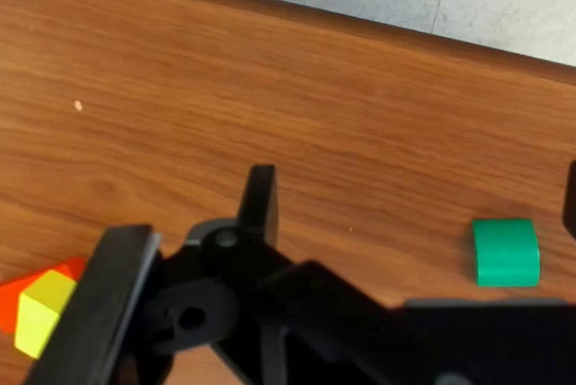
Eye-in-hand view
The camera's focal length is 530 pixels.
the half-round green block at pixel (506, 237)_width: 3.1 cm.
the half-round green block at pixel (506, 237) depth estimate: 27.4 cm.
